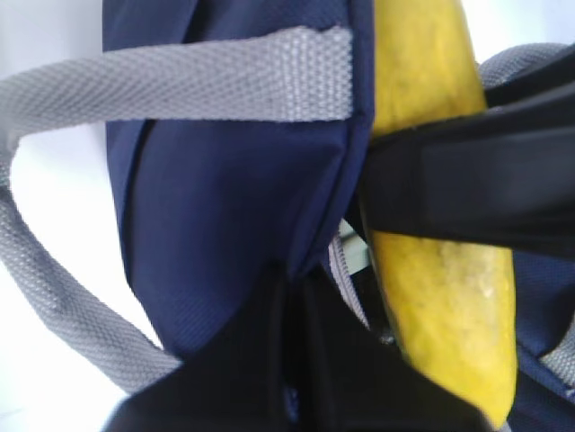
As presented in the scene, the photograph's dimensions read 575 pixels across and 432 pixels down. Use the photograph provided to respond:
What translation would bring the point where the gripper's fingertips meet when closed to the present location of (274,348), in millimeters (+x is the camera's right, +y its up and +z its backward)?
(-4, 7, 45)

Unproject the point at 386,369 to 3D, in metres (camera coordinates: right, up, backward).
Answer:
(0.016, -0.026, -0.070)

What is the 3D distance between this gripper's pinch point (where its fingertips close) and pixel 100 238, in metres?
0.21

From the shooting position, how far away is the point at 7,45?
25.7cm

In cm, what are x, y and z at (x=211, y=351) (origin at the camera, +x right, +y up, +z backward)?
(-1.3, -2.5, -7.4)

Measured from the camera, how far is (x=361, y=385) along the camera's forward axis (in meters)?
0.06

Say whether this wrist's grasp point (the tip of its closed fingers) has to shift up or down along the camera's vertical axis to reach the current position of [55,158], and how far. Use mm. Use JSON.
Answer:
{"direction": "up", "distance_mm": 58}

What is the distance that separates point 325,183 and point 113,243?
0.732 feet

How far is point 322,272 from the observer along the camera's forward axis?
0.362ft

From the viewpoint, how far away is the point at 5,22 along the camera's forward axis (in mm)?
255

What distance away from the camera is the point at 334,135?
0.348ft

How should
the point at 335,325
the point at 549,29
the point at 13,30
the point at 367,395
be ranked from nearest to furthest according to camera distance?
the point at 367,395 → the point at 335,325 → the point at 13,30 → the point at 549,29

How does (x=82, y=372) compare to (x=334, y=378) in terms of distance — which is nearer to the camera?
(x=334, y=378)

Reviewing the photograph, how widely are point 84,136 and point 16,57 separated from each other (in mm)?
57

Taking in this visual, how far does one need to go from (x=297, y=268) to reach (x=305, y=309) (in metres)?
0.02

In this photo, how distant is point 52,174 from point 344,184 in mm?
231

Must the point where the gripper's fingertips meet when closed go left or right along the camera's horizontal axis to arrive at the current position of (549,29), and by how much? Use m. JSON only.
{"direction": "right", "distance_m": 0.219}

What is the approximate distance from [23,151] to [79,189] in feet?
0.12

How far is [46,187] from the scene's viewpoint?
275mm

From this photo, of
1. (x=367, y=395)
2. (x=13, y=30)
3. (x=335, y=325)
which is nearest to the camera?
(x=367, y=395)

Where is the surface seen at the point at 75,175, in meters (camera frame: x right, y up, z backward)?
(-0.132, 0.016, -0.279)

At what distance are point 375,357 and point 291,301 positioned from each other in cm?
3.6

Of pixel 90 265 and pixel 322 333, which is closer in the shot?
pixel 322 333

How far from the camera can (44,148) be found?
271mm

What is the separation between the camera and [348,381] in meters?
0.07

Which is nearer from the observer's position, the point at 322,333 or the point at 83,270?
the point at 322,333

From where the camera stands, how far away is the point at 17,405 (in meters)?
0.29
